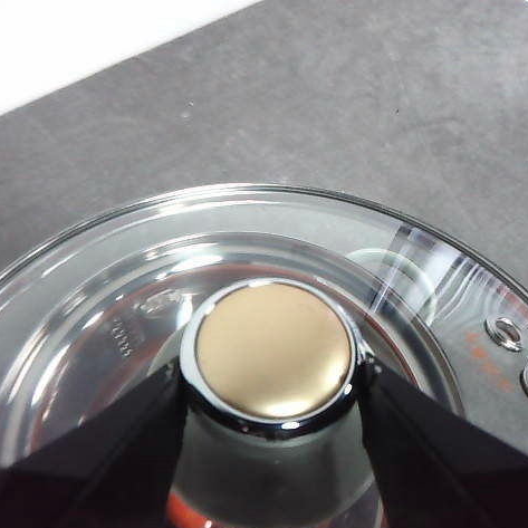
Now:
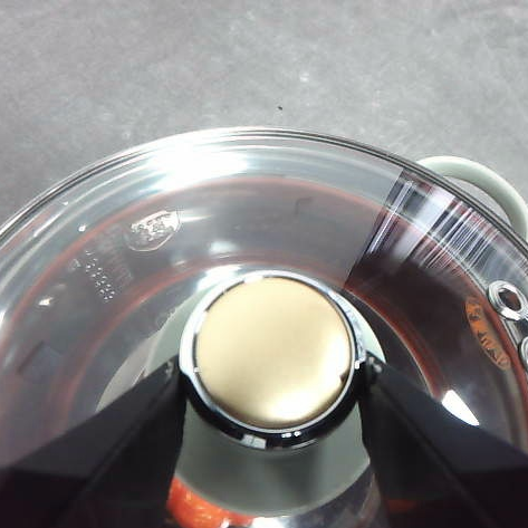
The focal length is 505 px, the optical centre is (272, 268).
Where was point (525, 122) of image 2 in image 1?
[461, 214]
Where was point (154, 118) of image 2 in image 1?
hidden
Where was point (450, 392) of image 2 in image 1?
hidden
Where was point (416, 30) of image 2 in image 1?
[374, 143]
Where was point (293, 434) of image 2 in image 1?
moved
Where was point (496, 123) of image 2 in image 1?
[437, 215]
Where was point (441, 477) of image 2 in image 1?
on the gripper
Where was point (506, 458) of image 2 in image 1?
on the gripper
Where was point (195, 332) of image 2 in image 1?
moved
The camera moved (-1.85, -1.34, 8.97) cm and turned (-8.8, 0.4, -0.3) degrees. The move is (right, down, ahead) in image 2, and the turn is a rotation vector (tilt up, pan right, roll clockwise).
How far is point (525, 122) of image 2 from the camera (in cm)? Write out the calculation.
Same point in image 1: (461, 214)
Lens distortion: small
Corrected for the turn = (461, 214) rotated by (8.8, -0.4, 0.3) degrees = (463, 135)
Disparity in x = 463 - 525 = -62 px
Pixels from centre = 463 - 272 = 191 px
Depth = (focal length * move right - pixels from centre * move ahead) / disparity = (505 * (-1.85) - 191 * 8.97) / (-62) = (-934.25 - 1713.27) / (-62) = -2647.52 / (-62) = 42.7 cm
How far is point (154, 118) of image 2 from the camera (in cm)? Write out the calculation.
Same point in image 1: hidden, so can't triangulate
Depth ≈ 40.8 cm
